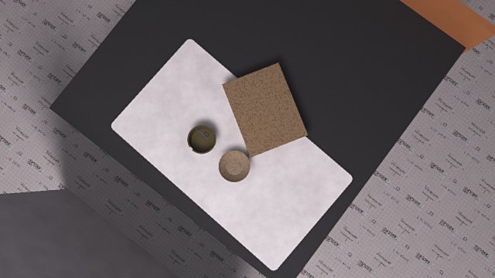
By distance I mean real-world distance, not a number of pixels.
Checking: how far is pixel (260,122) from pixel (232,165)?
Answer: 14.4 cm.
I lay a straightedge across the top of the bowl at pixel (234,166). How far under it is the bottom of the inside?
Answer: 1.7 cm.
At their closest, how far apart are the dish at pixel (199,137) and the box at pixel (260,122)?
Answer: 6.7 cm.
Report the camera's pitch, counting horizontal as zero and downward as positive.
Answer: 85 degrees.
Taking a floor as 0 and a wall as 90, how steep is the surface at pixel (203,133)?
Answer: 1 degree.
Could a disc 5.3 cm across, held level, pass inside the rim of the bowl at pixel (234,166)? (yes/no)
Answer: Yes.
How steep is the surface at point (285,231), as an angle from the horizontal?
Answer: 0 degrees.
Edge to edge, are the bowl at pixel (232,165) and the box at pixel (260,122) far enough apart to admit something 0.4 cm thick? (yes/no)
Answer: Yes.
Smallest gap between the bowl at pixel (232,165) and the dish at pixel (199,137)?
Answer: 3.2 cm.
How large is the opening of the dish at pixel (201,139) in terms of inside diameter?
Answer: 7.2 cm.
